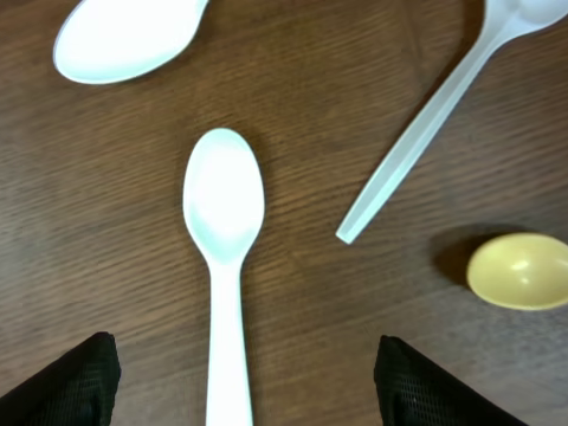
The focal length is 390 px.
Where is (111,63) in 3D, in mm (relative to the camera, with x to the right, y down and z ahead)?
(-70, -61, 149)

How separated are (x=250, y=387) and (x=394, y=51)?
15.9 centimetres

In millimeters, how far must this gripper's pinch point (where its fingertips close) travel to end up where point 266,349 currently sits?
81

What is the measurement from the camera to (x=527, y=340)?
0.18 m

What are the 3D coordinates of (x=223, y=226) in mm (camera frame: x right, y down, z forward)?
(-26, 6, 158)

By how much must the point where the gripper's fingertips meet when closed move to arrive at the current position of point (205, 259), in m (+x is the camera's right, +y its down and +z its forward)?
(-0.025, -0.014, 0.070)

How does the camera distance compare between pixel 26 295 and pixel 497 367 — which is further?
pixel 497 367

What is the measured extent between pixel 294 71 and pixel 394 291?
10.5cm

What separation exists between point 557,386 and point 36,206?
0.25 m

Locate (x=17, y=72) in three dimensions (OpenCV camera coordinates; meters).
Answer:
(-0.112, -0.059, 0.150)

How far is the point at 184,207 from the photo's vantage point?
156 mm

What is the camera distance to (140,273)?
0.16m

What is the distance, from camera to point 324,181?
16.7 cm

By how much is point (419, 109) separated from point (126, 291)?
149 millimetres

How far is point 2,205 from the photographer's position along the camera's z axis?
0.15 metres

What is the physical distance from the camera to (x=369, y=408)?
17.8 centimetres

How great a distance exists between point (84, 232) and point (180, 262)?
4.3 cm

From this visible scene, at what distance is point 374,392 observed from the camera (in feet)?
0.58

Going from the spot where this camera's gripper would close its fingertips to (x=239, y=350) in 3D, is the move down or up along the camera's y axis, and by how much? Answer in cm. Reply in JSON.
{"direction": "down", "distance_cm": 2.5}

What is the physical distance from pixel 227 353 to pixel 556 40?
0.19 metres

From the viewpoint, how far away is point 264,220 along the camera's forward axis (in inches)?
6.54

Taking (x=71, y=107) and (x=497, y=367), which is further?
(x=497, y=367)

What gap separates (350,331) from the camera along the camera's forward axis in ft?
0.57

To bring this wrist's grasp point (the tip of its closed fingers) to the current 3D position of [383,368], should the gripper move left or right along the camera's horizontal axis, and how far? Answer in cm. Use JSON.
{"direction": "right", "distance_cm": 3.3}
